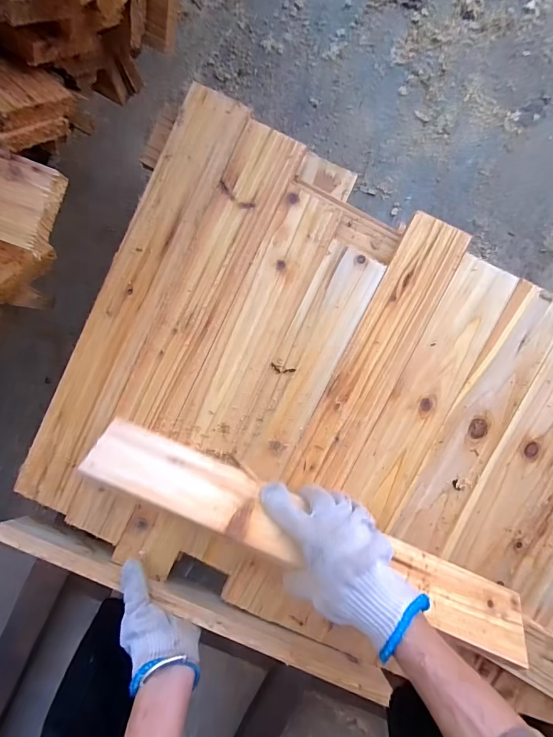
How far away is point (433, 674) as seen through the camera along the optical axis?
0.300 meters

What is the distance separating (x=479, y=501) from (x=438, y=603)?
0.132 metres

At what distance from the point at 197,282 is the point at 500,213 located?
60.1 centimetres

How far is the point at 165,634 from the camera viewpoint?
1.360 feet

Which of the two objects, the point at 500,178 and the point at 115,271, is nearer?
the point at 115,271

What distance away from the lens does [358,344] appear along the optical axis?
45.0cm

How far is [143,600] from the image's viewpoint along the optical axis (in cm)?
43.4

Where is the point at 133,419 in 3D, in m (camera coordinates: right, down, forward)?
(-0.170, 0.061, 0.454)

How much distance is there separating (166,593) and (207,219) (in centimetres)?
44.1

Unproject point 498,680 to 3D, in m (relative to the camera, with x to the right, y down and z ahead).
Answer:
(0.306, 0.430, 0.528)

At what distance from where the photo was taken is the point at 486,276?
443 millimetres

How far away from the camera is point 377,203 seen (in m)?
0.695

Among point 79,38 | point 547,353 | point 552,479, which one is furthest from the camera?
point 552,479

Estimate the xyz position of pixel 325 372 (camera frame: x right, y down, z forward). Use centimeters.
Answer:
(5.8, 0.5, 45.2)

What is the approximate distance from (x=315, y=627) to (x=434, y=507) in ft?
0.698

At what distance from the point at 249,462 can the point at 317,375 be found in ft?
0.434

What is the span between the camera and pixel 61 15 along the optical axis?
320 mm

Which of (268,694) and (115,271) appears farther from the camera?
(268,694)

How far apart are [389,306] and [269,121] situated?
1.557 feet

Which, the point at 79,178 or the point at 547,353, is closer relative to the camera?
the point at 547,353

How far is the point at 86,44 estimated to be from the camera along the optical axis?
36.3 cm

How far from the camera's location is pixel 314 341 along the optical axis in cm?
44.9

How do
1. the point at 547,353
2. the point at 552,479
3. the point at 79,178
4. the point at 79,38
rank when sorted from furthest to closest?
the point at 79,178 → the point at 552,479 → the point at 547,353 → the point at 79,38
